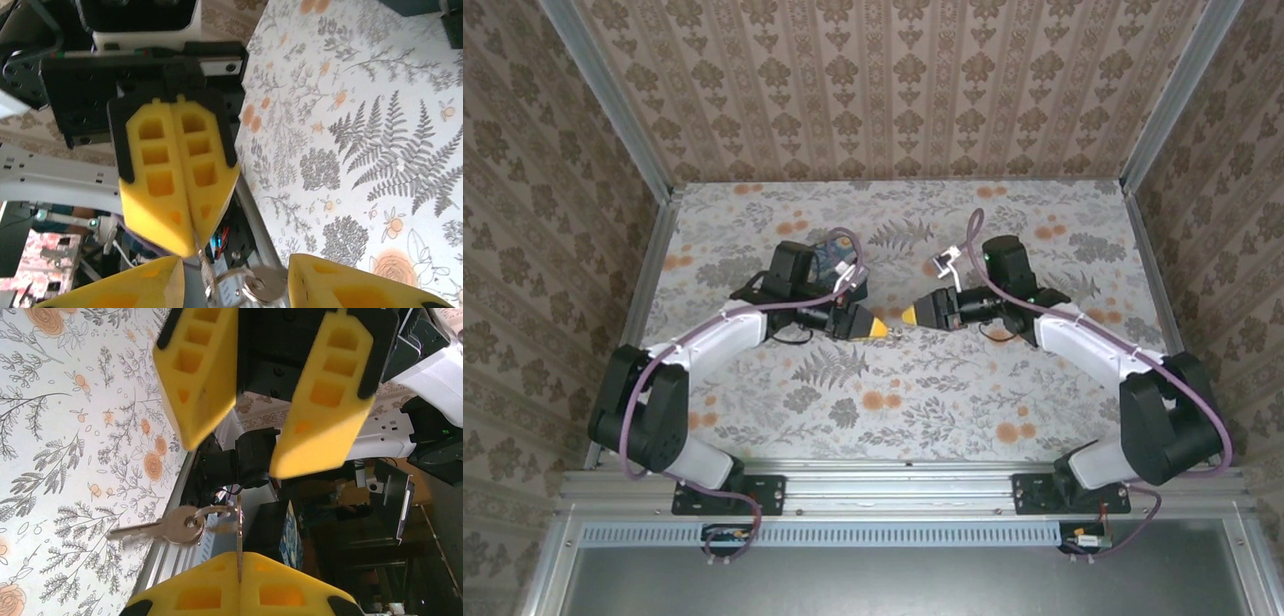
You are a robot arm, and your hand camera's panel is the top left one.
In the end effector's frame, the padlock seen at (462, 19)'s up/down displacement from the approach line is 61mm up.
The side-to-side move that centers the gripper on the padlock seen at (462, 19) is 166mm right.
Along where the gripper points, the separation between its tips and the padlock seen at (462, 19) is 173mm.
